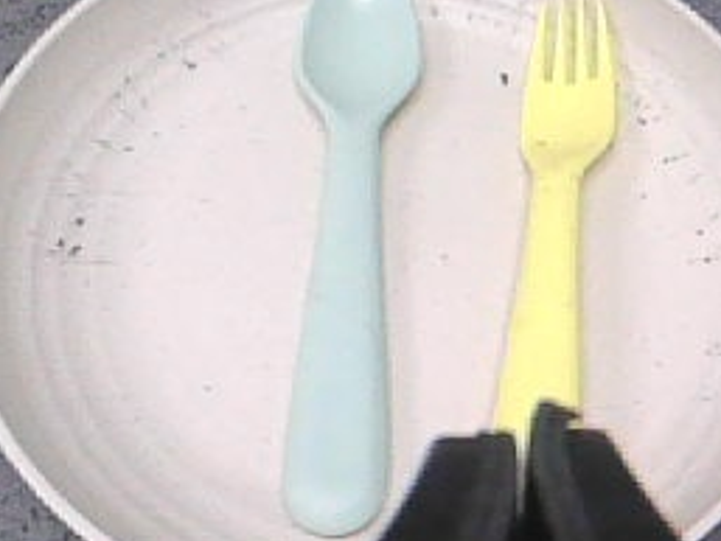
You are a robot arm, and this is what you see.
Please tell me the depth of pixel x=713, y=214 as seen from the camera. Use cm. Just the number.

34.3

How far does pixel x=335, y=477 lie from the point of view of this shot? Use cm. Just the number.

30.3

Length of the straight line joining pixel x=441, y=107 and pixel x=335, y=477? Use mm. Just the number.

112

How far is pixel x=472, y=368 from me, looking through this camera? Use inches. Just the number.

12.9

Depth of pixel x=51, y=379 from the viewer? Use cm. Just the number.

31.3

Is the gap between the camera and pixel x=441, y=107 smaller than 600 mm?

Yes.

